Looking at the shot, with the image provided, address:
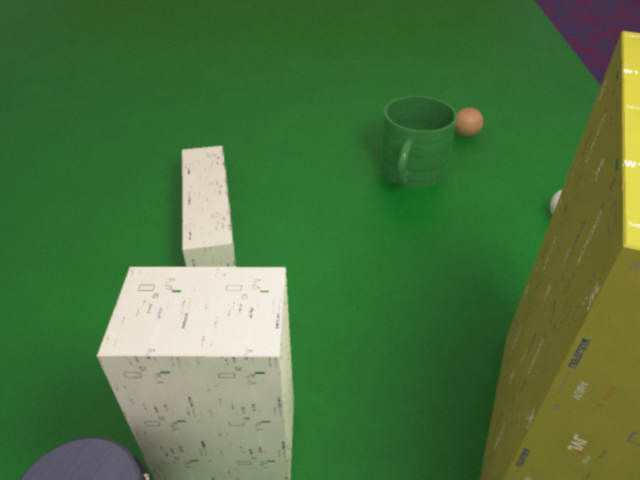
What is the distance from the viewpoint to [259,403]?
328 mm

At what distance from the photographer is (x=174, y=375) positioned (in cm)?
30.8

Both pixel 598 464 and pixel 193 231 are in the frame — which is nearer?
pixel 598 464

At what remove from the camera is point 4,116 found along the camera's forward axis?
31.90 inches

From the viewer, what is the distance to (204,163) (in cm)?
65.5

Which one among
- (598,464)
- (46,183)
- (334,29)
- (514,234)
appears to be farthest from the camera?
(334,29)

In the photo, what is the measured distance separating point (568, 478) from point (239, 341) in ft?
0.604

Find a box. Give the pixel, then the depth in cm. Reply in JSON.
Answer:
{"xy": [204, 370], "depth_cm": 30.4}

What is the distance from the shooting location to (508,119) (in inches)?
31.68

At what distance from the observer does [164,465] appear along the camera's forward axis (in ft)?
1.257

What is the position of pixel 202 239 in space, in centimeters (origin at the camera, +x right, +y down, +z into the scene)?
(-12.0, -0.1, 55.4)

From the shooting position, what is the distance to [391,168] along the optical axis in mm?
677

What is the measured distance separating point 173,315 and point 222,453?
11.8 cm

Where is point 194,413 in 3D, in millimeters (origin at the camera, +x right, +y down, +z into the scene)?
(-78, 107, 336)

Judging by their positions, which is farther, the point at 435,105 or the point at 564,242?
the point at 435,105

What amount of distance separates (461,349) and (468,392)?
1.77 inches

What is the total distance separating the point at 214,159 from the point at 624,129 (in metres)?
0.503

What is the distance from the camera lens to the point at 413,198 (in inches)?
26.14
